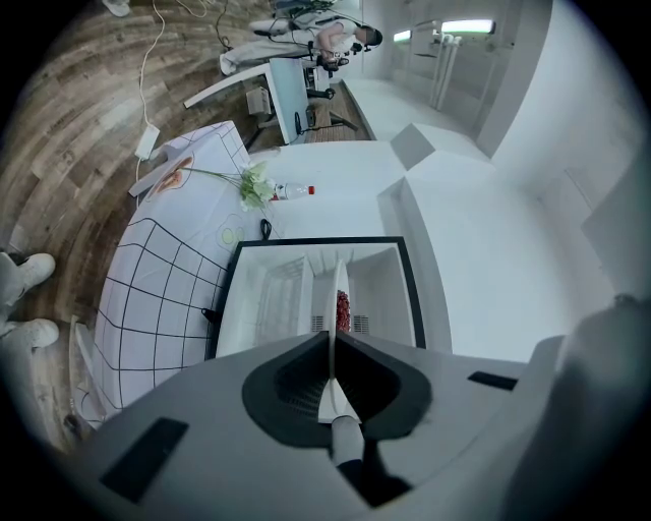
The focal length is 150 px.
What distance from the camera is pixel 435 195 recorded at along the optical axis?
69.6 centimetres

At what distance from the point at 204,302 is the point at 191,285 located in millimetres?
57

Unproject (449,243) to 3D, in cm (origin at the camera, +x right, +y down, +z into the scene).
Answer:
(53.8, -6.6, 57.5)

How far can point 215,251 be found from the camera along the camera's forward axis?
337 millimetres

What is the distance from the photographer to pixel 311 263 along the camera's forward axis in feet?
1.429

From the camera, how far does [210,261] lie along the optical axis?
31.9cm

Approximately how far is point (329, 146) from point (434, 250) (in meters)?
0.933

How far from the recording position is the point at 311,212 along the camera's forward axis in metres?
0.882

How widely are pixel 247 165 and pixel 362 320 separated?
24.53 inches

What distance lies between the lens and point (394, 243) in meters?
0.363

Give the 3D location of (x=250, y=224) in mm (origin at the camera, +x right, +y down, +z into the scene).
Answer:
(-267, -120, 496)

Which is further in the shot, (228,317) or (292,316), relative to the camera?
(292,316)

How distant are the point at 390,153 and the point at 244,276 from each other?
42.69 inches

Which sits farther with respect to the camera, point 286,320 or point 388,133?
point 388,133

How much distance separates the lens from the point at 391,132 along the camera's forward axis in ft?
3.687

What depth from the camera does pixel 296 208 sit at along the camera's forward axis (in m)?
0.898

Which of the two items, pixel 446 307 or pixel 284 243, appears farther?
pixel 446 307

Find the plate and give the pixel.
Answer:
(333, 312)
